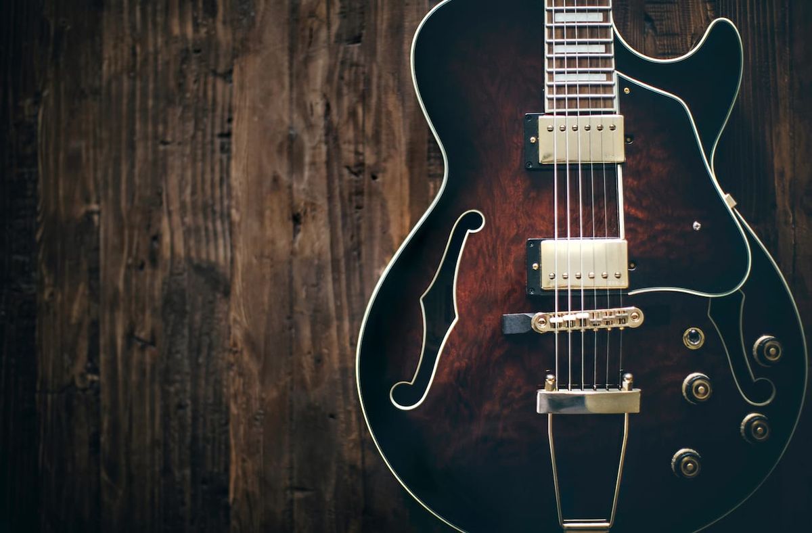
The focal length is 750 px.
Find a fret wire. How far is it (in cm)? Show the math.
Pixel: (579, 96)
Edge pixels: (547, 97), (614, 96)
Size in pixels = √((614 - 547)² + (97 - 96)²) = 67 px
Real size ≈ 5.4 cm
Depth = focal length × real size / size in pixels = 750 × 5.4 / 67 = 60.4 cm
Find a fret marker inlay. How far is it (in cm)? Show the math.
Pixel: (579, 49)
Edge pixels: (553, 49), (605, 49)
Size in pixels = 605 - 553 = 52 px
Real size ≈ 4.2 cm
Depth = focal length × real size / size in pixels = 750 × 4.2 / 52 = 60.6 cm
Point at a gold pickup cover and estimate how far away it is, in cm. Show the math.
Pixel: (584, 264)
Edge pixels: (539, 264), (628, 263)
Size in pixels = √((628 - 539)² + (264 - 263)²) = 89 px
Real size ≈ 6.9 cm
Depth = focal length × real size / size in pixels = 750 × 6.9 / 89 = 58.1 cm
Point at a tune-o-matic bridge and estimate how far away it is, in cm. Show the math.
Pixel: (572, 321)
Edge pixels: (502, 325), (643, 316)
Size in pixels = √((643 - 502)² + (325 - 316)²) = 141 px
Real size ≈ 11.0 cm
Depth = focal length × real size / size in pixels = 750 × 11.0 / 141 = 58.5 cm
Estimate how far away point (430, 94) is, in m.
0.602
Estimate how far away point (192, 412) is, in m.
0.722
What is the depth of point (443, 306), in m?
0.587
